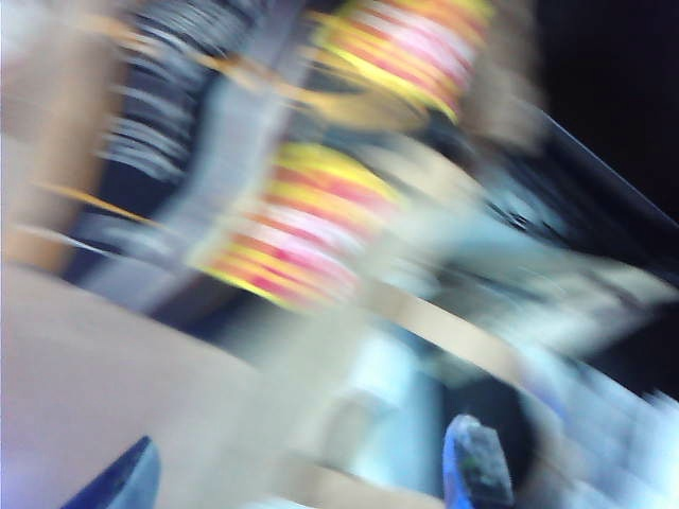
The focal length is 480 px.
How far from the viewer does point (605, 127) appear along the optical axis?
1.368 ft

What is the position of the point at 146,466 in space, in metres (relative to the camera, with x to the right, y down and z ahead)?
(-0.037, 0.040, 0.090)

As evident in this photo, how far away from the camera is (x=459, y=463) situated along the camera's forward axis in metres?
0.089

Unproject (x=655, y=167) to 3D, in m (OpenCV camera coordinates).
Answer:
(0.276, -0.077, 0.433)

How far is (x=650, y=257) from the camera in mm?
491

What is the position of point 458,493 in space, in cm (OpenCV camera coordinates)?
(2.1, 4.4, 8.9)

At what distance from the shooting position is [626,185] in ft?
1.496

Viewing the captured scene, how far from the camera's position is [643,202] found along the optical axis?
18.28 inches

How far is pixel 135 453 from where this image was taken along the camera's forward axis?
0.086 meters

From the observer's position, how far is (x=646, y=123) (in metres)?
0.401

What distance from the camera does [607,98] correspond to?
1.295 feet

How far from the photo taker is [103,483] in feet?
0.260
